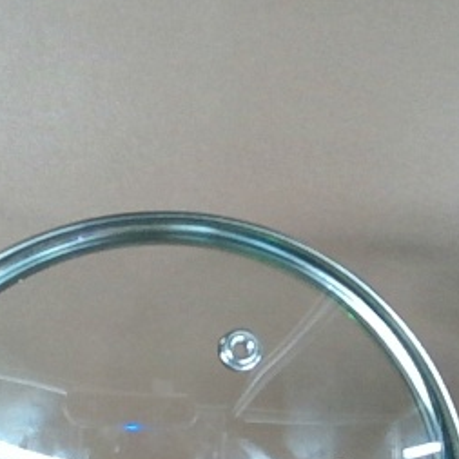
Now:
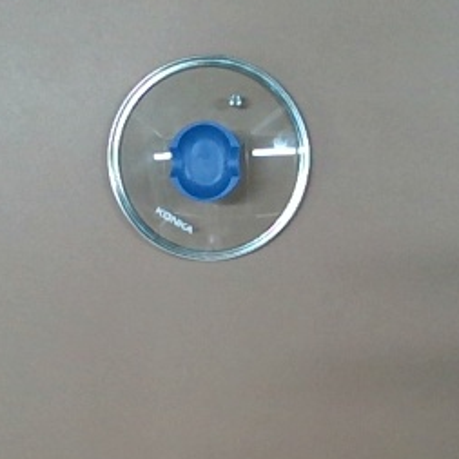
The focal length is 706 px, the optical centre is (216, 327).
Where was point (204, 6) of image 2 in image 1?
[37, 88]
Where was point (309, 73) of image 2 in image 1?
[193, 211]
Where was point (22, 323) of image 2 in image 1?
out of view
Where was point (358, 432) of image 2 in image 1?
out of view
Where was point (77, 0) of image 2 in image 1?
out of view
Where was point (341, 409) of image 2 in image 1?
out of view
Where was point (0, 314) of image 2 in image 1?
out of view
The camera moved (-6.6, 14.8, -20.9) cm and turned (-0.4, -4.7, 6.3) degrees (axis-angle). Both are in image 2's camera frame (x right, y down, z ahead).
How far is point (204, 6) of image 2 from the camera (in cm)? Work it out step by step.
Match in image 1: (37, 88)
Lens distortion: small
Without the rotation = (37, 88) rotated by (0.4, 4.7, -6.3) degrees = (72, 105)
Parallax in x = 72 - 204 = -132 px
Pixels from centre = 72 - 216 = -144 px
Depth = (focal length × move right - pixels from centre × move ahead) / parallax = (706 × (-6.6) - (-144) × (-20.9)) / (-132) = (-4659.6 - 3009.6) / (-132) = -7669.2 / (-132) = 58.1 cm
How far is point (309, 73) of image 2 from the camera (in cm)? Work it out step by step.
Match in image 1: (193, 211)
Lens distortion: small
Without the rotation = (193, 211) rotated by (0.4, 4.7, -6.3) degrees = (238, 206)
Parallax in y = 206 - 73 = 133 px
Pixels from centre = 206 - 327 = -121 px
Depth = (focal length × move down - pixels from centre × move ahead) / parallax = (706 × 14.8 - (-121) × (-20.9)) / 133 = (10448.8 - 2528.9) / 133 = 7919.9 / 133 = 59.5 cm
